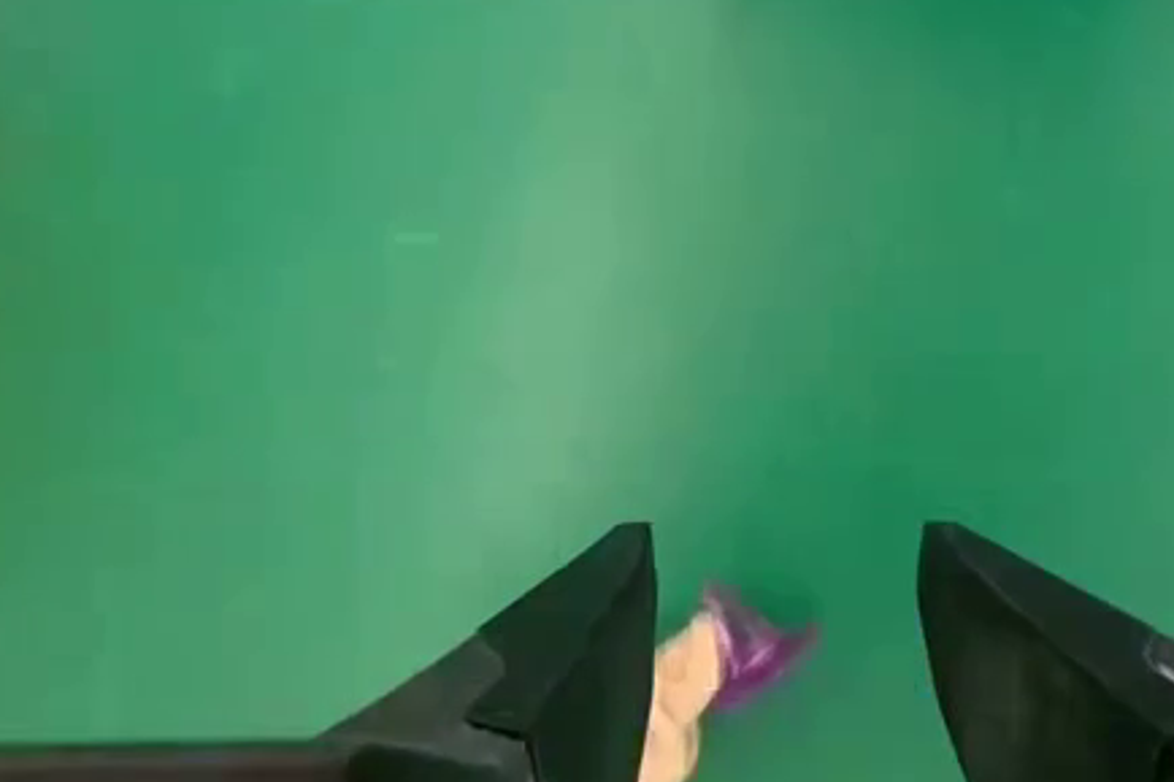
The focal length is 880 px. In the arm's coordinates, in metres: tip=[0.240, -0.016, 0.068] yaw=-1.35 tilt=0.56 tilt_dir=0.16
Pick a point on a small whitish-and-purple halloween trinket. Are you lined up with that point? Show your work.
Small whitish-and-purple halloween trinket: at (712, 669)
Going straight down, the gripper lands at: (752, 578)
Offset right in the picture ≈ -0.008 m
Offset up in the picture ≈ -0.016 m
Picture right, in the arm's axes = (cos(yaw), sin(yaw)) = (cos(-1.35), sin(-1.35)) = (0.219, -0.976)
Picture up, in the arm's axes = (-sin(yaw), cos(yaw)) = (0.976, 0.219)
Move = offset right · picture right + offset up · picture up = -0.008 · (0.219, -0.976) + (-0.016) · (0.976, 0.219) = (-0.017, 0.004) m
Target = tip + move = (0.240, -0.016) + (-0.017, 0.004) = (0.223, -0.012) m
Length of the move = √((-0.017)² + 0.004²) = 0.017 m
Lined up (within 0.02 m)? 0.017 < 0.02, so yes
